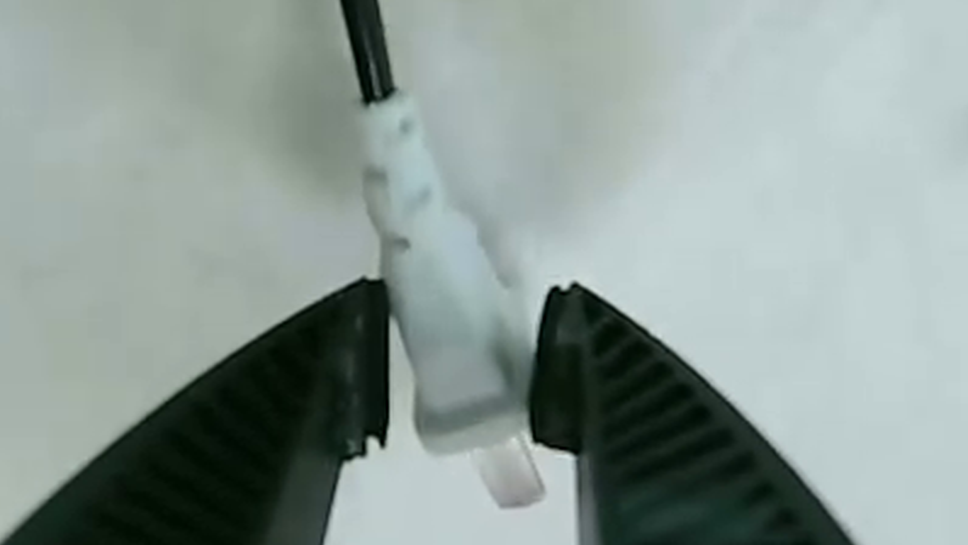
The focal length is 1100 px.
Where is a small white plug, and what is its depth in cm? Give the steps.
Location: (468, 339)
Edges: (394, 315), (506, 290)
Size in pixels = sqrt((506 - 394)**2 + (315 - 290)**2) = 115 px
Real size ~ 1.4 cm
Depth = focal length * real size / size in pixels = 1100 * 1.4 / 115 = 13.4 cm
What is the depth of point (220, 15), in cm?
12.3
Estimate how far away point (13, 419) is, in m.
0.15
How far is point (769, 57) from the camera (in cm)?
12.4
